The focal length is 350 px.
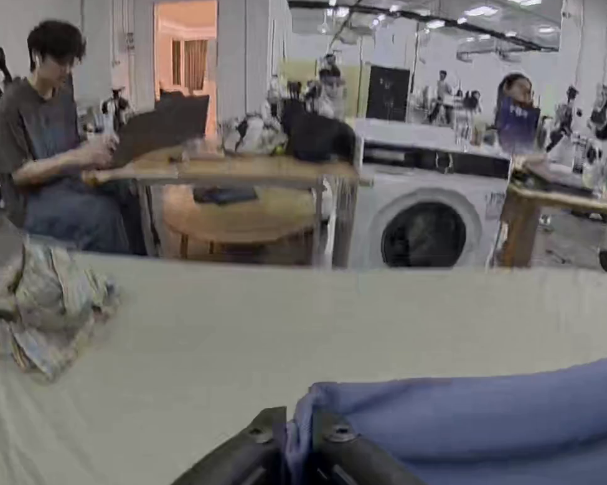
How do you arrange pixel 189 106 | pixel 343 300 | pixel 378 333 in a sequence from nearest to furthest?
pixel 378 333, pixel 343 300, pixel 189 106

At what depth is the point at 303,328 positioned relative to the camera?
0.695 meters

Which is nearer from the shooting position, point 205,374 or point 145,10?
point 205,374

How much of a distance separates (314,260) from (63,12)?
18.607ft

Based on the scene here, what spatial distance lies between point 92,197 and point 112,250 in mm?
229

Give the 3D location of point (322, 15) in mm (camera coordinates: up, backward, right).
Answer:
(4734, -6448, 416)

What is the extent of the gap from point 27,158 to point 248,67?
500.0 centimetres

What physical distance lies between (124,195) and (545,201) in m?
1.732

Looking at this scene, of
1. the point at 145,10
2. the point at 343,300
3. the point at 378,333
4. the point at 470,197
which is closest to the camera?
the point at 378,333

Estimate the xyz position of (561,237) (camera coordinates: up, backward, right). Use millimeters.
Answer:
(63, -2721, 2379)

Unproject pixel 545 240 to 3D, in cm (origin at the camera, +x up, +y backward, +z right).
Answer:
(3.5, -262.1, 209.4)

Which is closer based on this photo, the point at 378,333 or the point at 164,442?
the point at 164,442

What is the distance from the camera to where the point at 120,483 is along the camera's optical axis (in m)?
0.356

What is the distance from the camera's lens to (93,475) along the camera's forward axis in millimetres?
354

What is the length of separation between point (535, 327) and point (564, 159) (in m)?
5.019

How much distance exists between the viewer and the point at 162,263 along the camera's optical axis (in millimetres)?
886

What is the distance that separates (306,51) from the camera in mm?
6708

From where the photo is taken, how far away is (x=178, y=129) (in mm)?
1356

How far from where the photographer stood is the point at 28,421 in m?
0.400

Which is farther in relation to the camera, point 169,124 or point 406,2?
point 406,2

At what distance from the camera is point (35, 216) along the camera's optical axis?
3.810 feet

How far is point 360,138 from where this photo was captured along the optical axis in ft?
3.825

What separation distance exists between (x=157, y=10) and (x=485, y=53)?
21.742ft
